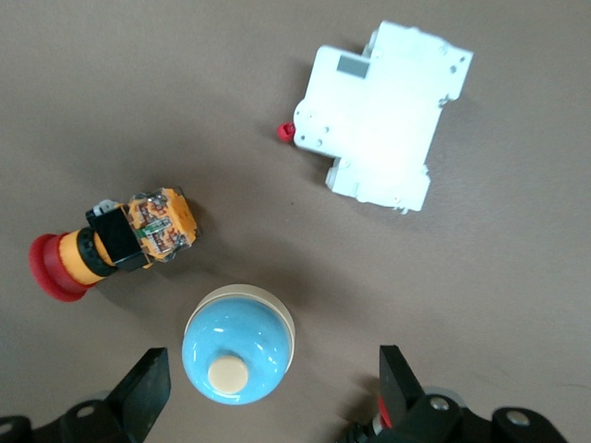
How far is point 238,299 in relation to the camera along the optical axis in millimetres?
193

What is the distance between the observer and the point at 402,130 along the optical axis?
16.0 cm

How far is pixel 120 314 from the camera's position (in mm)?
213

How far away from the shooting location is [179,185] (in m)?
0.200

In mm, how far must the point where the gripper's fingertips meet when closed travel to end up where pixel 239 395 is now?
37

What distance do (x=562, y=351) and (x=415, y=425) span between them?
17.7cm

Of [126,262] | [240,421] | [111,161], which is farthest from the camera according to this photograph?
[240,421]

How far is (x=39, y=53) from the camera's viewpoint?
189 mm

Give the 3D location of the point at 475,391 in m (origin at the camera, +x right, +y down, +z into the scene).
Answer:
(0.109, 0.104, 0.218)

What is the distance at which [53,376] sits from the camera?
22.1 cm

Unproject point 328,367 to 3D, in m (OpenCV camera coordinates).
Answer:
(0.019, 0.088, 0.217)

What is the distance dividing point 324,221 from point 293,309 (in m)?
0.056

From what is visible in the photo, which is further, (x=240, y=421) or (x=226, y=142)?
(x=240, y=421)

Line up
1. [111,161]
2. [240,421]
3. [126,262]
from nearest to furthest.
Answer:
1. [126,262]
2. [111,161]
3. [240,421]

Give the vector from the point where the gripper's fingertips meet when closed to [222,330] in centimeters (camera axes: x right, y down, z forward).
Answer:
(-2.7, -0.5, 1.6)

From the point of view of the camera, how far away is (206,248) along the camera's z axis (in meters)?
0.206

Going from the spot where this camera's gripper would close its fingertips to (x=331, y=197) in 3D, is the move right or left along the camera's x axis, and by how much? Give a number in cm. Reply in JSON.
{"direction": "right", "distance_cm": 2.9}

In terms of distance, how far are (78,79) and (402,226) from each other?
195 millimetres

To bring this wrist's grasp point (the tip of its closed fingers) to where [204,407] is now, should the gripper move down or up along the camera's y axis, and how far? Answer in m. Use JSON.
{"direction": "down", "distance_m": 0.056}

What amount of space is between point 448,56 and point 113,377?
256 mm

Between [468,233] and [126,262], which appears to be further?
[468,233]

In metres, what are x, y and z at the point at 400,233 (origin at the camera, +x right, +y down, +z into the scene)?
(0.058, 0.006, 0.202)

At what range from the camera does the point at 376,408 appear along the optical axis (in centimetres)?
22.1

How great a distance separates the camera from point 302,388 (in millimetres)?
220

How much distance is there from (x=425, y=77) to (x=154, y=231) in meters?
0.145

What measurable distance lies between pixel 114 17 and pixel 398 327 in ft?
0.762

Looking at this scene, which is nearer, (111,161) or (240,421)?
(111,161)
